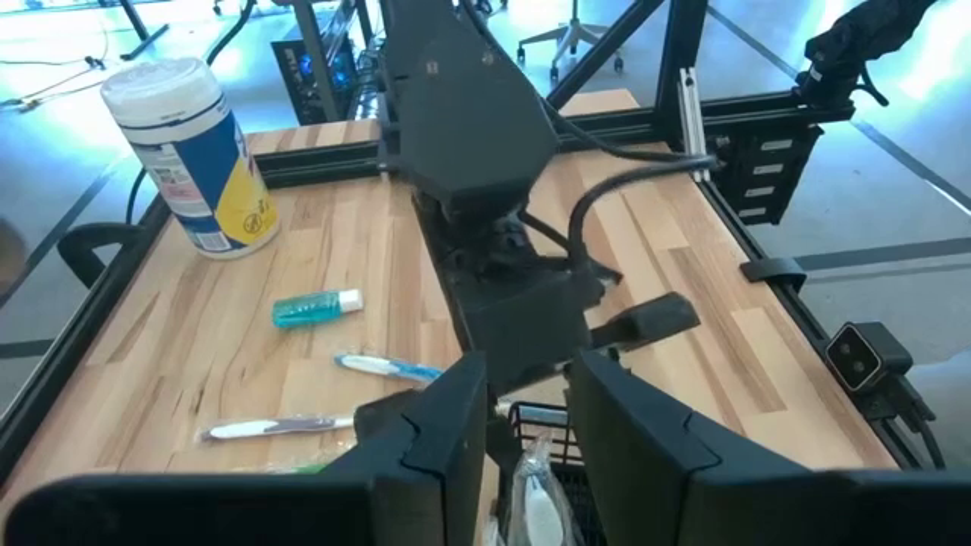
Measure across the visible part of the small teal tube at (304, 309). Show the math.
True size: about 9.0 cm
Edges: (274, 314), (361, 301)
Size in pixels = sqrt((361 - 274)^2 + (314 - 301)^2) = 88 px
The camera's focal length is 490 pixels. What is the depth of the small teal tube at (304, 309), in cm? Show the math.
Distance from the camera = focal length * true size / size in pixels = 490 * 9.0 / 88 = 50.1 cm
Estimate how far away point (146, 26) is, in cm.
392.2
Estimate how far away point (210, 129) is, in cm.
51.4
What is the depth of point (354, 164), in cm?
71.5
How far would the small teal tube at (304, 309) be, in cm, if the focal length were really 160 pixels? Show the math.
Distance from the camera = focal length * true size / size in pixels = 160 * 9.0 / 88 = 16.4 cm
